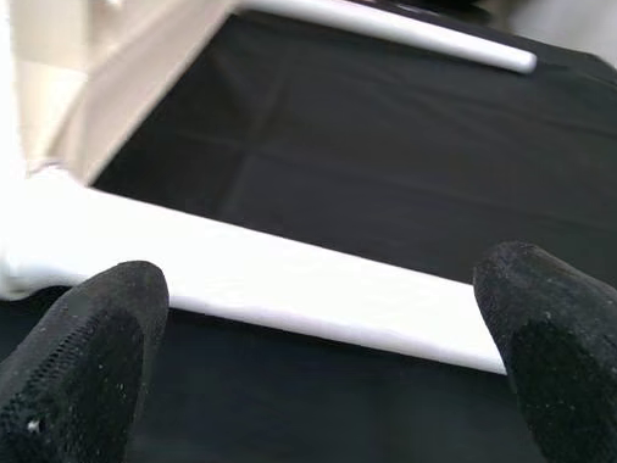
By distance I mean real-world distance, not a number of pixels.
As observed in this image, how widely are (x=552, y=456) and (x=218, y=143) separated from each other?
27.3cm

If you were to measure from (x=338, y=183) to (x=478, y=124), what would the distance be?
197 mm

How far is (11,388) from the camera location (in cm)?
6.0

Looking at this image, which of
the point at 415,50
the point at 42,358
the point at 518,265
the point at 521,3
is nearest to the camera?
the point at 42,358

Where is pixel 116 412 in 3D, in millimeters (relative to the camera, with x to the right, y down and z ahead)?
(-29, 27, 74)

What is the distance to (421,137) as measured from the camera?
1.310 ft

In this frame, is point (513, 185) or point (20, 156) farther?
point (513, 185)

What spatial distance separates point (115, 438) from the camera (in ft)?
0.242

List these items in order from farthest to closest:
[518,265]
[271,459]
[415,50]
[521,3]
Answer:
[521,3] → [415,50] → [271,459] → [518,265]

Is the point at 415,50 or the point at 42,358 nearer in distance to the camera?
the point at 42,358

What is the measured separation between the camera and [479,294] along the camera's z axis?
101 mm

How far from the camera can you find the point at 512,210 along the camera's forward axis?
347 mm

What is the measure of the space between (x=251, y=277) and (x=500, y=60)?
47.4 centimetres

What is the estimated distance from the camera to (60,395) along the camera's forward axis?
0.200ft

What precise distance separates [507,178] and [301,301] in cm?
26.6

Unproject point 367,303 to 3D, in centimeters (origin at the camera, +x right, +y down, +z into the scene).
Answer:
(2.1, 2.6, 18.3)

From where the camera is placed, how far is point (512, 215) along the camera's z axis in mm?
343

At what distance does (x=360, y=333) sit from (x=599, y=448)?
0.116 metres

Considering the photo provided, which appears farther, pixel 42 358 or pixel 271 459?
pixel 271 459

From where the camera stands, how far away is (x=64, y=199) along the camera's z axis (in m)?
0.171

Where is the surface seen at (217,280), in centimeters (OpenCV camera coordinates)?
(-3.2, 1.7, 17.3)

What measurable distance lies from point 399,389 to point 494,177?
23.7 centimetres

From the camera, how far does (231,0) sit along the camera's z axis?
1.560 ft
